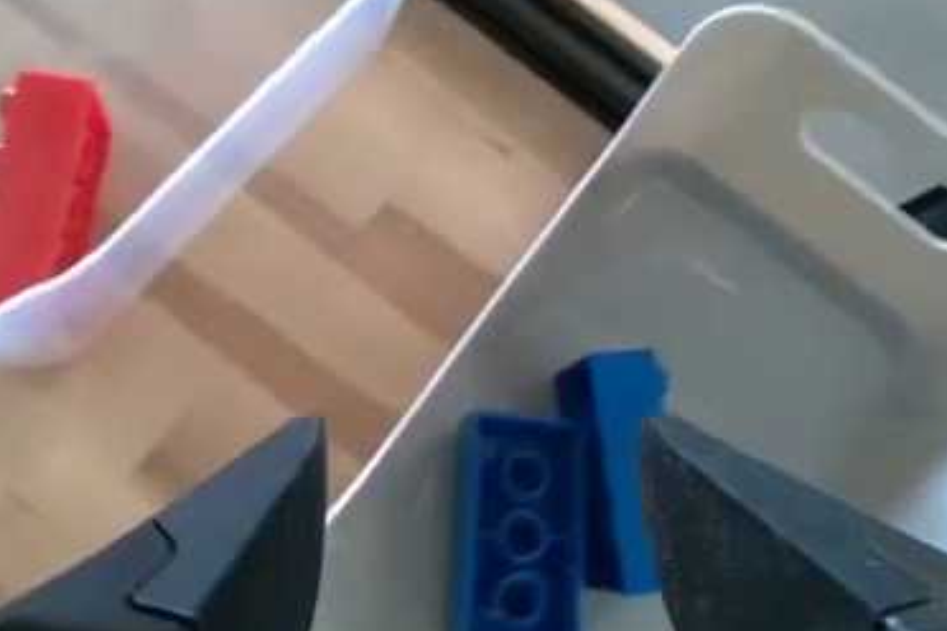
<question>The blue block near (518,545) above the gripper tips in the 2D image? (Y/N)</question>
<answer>N.</answer>
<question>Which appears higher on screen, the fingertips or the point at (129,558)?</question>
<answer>The fingertips.</answer>
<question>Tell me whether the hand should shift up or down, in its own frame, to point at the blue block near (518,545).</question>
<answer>Down.</answer>
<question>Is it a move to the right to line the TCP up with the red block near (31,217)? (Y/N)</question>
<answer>N.</answer>
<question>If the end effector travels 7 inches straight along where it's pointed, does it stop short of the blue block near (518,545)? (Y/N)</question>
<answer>N.</answer>
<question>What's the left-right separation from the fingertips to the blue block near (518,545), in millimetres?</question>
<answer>Right: 18 millimetres.</answer>
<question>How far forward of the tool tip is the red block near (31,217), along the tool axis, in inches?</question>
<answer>About 4.3 inches.</answer>
